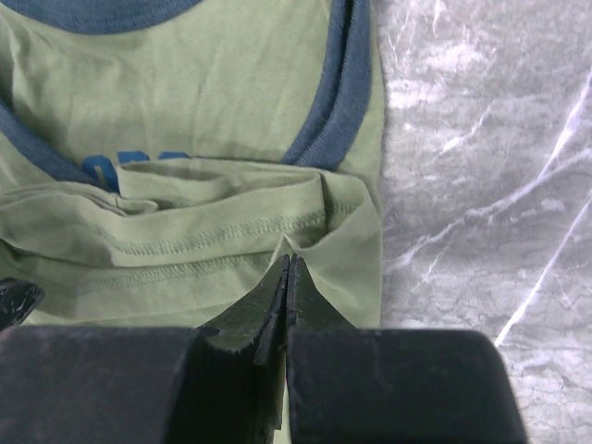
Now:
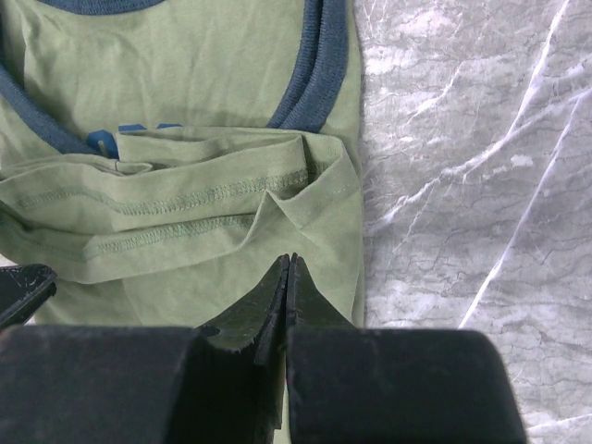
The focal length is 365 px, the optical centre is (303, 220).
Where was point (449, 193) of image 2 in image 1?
[473, 235]
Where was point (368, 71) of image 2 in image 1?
[391, 105]
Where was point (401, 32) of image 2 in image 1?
[429, 66]
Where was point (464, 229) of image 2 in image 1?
[488, 272]
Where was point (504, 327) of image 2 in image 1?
[525, 371]
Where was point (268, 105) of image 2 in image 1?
[282, 138]
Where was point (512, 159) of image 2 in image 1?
[543, 203]
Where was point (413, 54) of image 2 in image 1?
[440, 89]
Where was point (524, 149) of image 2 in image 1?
[556, 193]
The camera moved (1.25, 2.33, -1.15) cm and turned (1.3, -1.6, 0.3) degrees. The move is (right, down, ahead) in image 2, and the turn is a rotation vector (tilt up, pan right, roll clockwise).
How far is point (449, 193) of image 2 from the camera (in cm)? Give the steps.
In image 1: (473, 235)
Lens distortion: small
Corrected for the turn = (473, 235) rotated by (-1.3, 1.6, -0.3) degrees = (486, 243)
Parallax in y = 243 − 193 = 50 px
Pixels from centre = 243 − 220 = 23 px
Depth = (focal length × move down − pixels from centre × move ahead) ÷ parallax = (365 × 2.33 − 23 × (-1.15)) ÷ 50 = (850.45 − (-26.45)) ÷ 50 = 876.9 ÷ 50 = 17.5 cm
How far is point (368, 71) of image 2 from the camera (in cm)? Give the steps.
In image 1: (391, 105)
Lens distortion: small
Corrected for the turn = (391, 105) rotated by (-1.3, 1.6, -0.3) degrees = (401, 113)
Parallax in y = 113 − 71 = 42 px
Pixels from centre = 113 − 220 = -107 px
Depth = (focal length × move down − pixels from centre × move ahead) ÷ parallax = (365 × 2.33 − (-107) × (-1.15)) ÷ 42 = (850.45 − 123.05) ÷ 42 = 727.4 ÷ 42 = 17.3 cm
